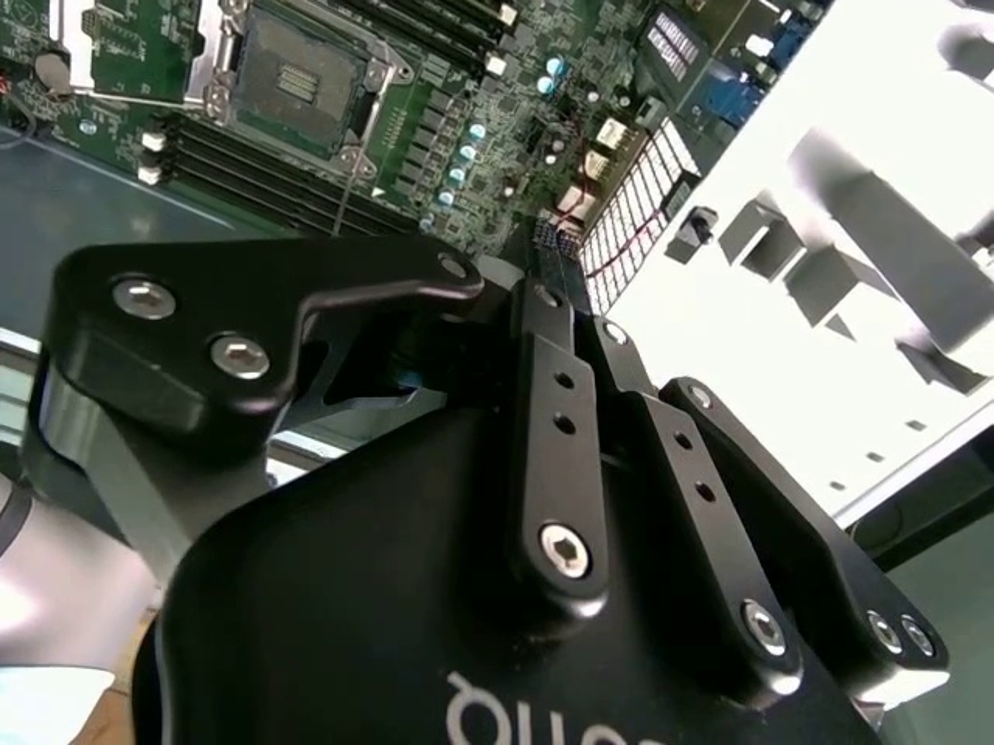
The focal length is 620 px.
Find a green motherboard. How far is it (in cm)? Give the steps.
Pixel: (443, 117)
Opposite edges: (38, 127), (625, 127)
Size in the image = 625 − 38 = 587 px
Actual size ≈ 31.4 cm
Distance = focal length × actual size / size in the image = 620 × 31.4 / 587 = 33.2 cm
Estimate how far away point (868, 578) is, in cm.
9.9
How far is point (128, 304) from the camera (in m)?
0.072
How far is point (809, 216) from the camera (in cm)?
35.9
